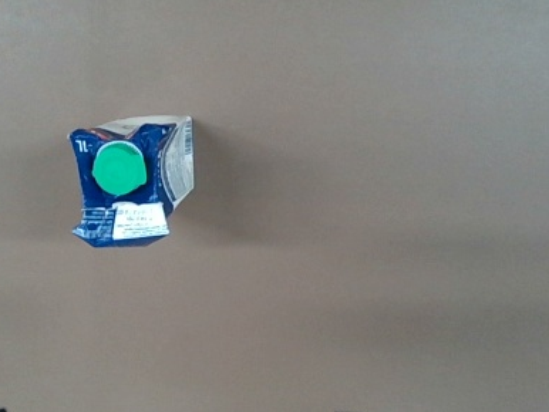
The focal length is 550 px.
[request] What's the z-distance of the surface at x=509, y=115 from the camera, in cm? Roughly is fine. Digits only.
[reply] 55
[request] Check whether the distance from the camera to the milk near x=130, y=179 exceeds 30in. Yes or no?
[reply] no
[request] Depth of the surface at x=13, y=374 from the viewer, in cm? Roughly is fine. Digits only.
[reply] 57
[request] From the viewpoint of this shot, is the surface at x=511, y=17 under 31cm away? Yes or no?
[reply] no
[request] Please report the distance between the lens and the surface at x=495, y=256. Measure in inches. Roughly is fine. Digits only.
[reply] 23
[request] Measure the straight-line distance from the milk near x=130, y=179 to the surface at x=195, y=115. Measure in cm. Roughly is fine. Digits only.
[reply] 20
